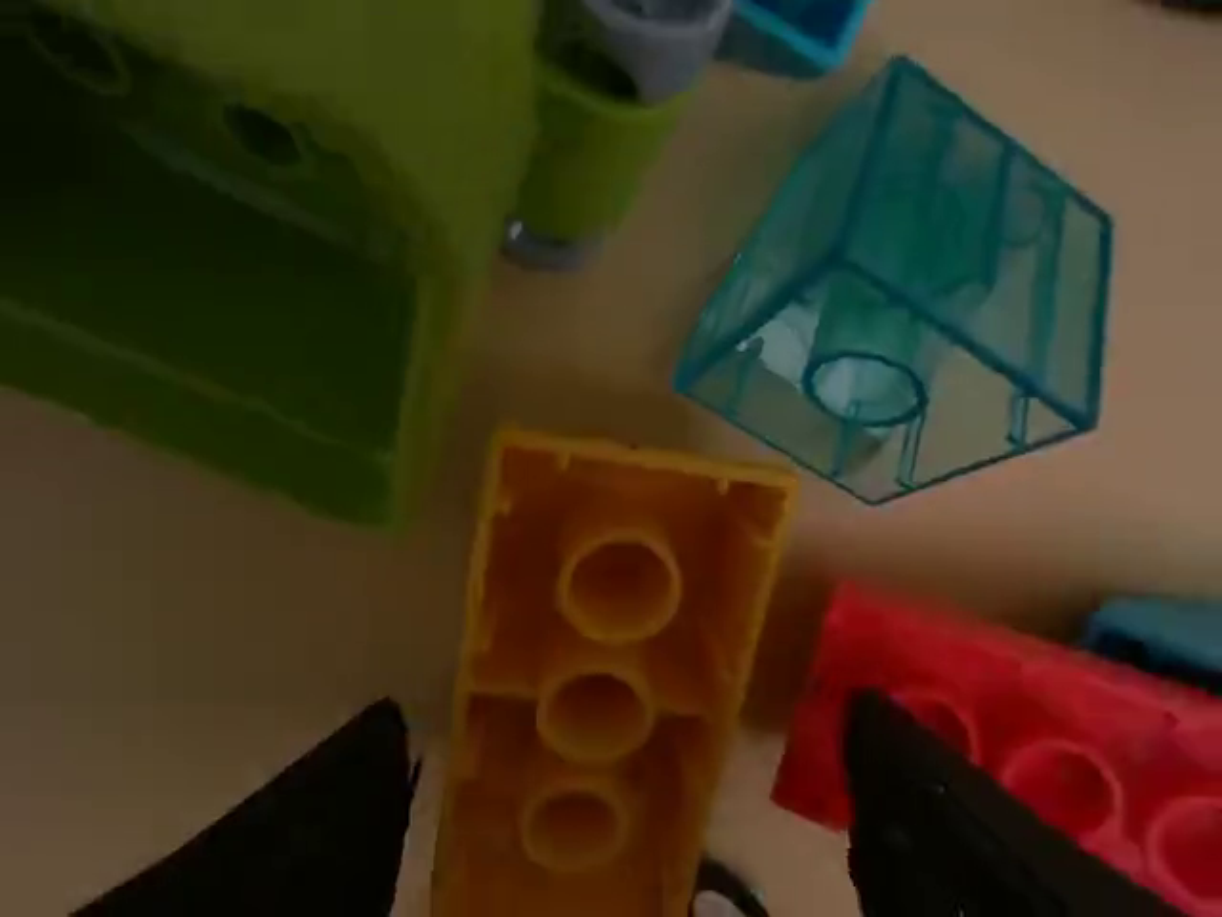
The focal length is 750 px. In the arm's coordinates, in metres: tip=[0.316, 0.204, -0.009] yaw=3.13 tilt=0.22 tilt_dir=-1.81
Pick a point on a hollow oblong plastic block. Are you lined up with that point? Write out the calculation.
Hollow oblong plastic block: at (594, 715)
Where the gripper would land: (631, 736)
Offset right in the image ≈ -0.004 m
Offset up in the image ≈ 0.009 m
Image right, in the arm's axes = (cos(yaw), sin(yaw)) = (cos(3.13), sin(3.13)) = (-1.000, 0.012)
Image up, in the arm's axes = (-sin(yaw), cos(yaw)) = (-0.012, -1.000)
Move = offset right × image right + offset up × image up = -0.004 × (-1.000, 0.012) + 0.009 × (-0.012, -1.000) = (0.004, -0.009) m
Target = tip + move = (0.316, 0.204) + (0.004, -0.009) = (0.320, 0.195) m
Distance to move = √(0.004² + (-0.009)²) = 0.010 m
Lined up (within 0.02 m)? 0.010 < 0.02, so yes
